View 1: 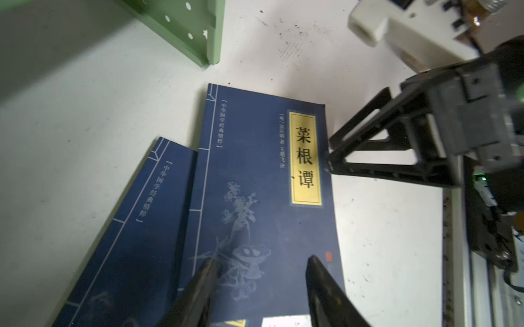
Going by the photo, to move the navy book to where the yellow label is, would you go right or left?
right
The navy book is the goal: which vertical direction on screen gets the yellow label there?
down
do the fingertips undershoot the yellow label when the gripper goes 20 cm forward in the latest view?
no
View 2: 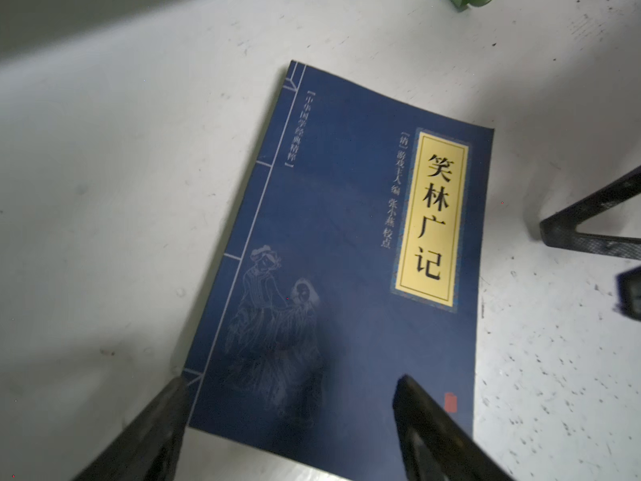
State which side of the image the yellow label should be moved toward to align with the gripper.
left
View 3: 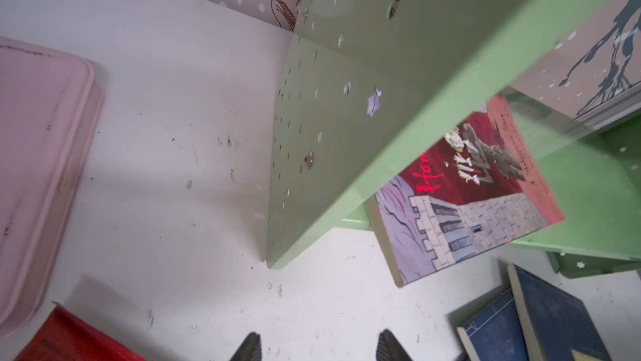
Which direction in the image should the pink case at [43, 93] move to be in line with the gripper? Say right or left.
right
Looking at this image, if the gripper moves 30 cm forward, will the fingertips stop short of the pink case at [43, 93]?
no
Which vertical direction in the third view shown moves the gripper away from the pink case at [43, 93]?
down
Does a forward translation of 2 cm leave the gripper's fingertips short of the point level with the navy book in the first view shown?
no
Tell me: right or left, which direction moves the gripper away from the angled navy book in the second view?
left
